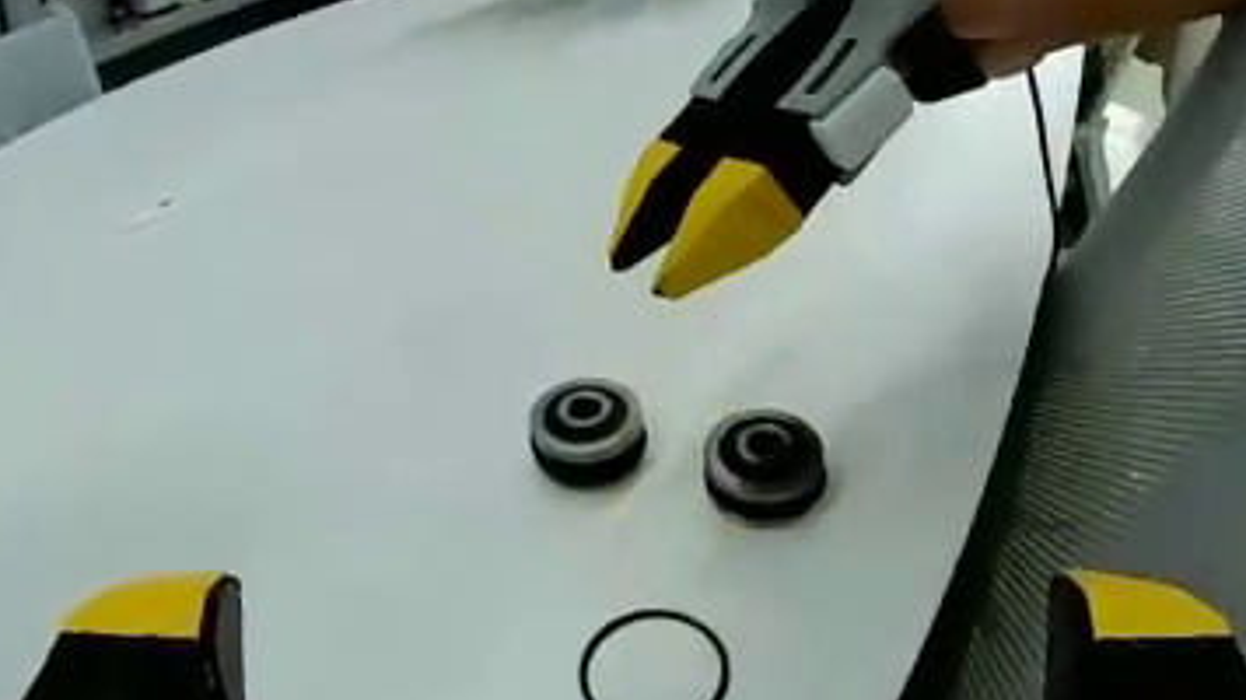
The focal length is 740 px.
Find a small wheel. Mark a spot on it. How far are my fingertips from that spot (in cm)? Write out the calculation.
Where the fingertips would meet: at (696, 597), depth ≈ 11.6 cm
Small wheel: at (586, 428), depth ≈ 25.9 cm
Ahead = object depth - fingertip depth = 25.9 - 11.6 = 14.3 cm
Right of the fingertips ≈ -3.6 cm
Down from the fingertips ≈ 0.5 cm
Total distance = √(ahead² + right² + down²) = √(14.3² + (-3.6)² + 0.5²) = 14.8 cm
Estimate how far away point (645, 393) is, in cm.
30.3
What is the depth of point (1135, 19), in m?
0.265
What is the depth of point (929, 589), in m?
0.211
